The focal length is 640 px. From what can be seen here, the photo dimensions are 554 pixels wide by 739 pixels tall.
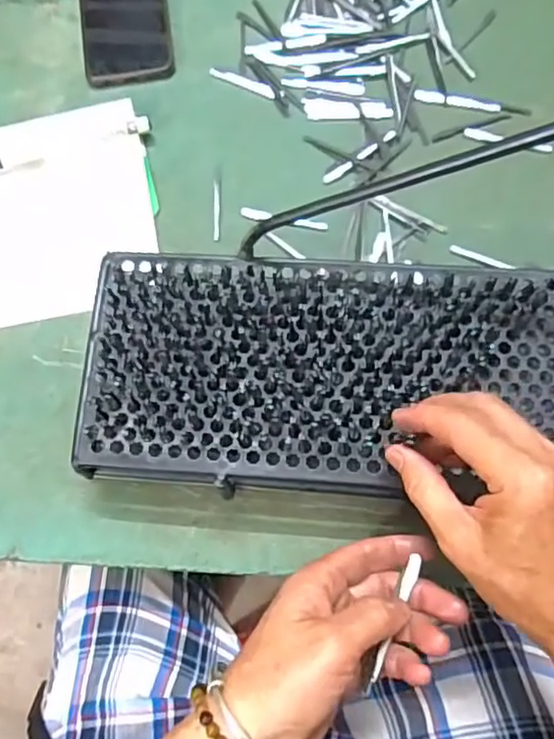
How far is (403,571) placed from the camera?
0.341 metres

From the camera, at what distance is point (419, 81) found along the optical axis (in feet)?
1.767

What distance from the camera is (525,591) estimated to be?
285 mm

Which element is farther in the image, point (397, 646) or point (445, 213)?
point (445, 213)

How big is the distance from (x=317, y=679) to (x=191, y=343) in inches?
8.22

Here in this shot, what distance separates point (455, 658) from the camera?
42.8 centimetres

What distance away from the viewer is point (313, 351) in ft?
1.289

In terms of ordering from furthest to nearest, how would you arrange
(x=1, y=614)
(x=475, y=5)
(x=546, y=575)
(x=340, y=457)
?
(x=1, y=614)
(x=475, y=5)
(x=340, y=457)
(x=546, y=575)

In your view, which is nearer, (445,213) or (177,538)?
(177,538)

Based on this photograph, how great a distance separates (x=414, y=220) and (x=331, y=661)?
337 millimetres

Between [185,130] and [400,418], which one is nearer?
[400,418]

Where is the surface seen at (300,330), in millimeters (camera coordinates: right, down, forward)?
(15, -24, 396)

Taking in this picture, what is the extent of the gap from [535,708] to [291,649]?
0.224m

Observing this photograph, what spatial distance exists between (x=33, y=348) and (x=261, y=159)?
235mm

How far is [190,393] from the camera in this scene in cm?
38.8

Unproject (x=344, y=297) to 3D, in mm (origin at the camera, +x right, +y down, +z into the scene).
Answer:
(42, -45, 399)

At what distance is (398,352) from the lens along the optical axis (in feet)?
1.277

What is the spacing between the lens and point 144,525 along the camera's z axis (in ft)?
1.405

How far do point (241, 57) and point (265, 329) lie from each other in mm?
292

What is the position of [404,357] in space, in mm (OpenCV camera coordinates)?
(77, -7, 388)

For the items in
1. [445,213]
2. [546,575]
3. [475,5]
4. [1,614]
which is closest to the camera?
[546,575]

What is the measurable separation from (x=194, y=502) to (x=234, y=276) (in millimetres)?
157

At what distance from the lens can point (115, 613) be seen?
476 millimetres
